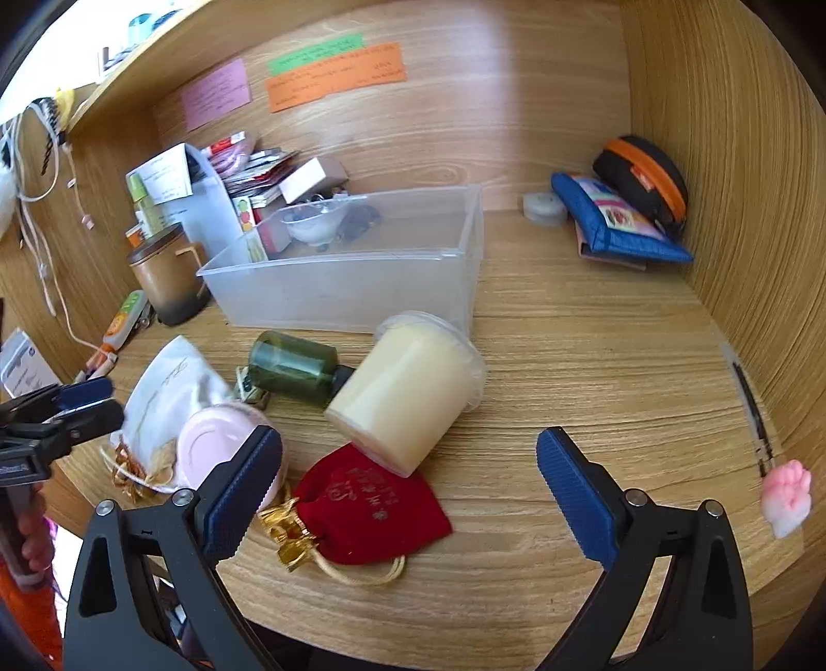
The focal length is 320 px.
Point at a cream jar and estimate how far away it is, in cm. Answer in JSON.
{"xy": [408, 393], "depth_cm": 14.0}
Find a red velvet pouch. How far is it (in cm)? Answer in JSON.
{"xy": [367, 506], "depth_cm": 13.6}
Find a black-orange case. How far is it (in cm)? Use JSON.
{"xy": [646, 176], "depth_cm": 22.1}
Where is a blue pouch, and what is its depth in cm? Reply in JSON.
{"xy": [615, 222], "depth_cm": 24.4}
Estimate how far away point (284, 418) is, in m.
0.207
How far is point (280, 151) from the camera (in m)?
0.401
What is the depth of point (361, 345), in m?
0.253
